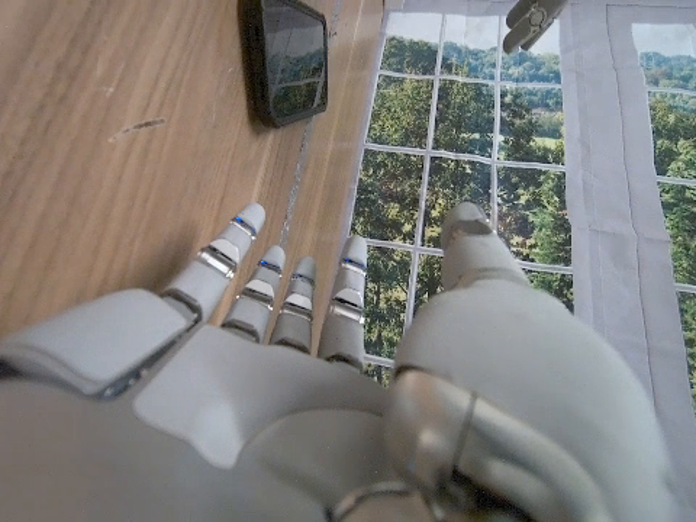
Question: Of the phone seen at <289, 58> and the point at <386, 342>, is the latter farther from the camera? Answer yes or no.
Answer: Yes.

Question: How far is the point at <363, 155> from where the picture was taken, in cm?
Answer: Its depth is about 67.3 cm.

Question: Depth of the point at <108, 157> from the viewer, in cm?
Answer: It's roughly 13.2 cm from the lens.

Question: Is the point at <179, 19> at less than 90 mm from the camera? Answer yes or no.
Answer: No.

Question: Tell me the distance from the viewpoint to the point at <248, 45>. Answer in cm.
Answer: 22.9 cm.

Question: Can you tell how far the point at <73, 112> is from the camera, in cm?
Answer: Roughly 11.6 cm.

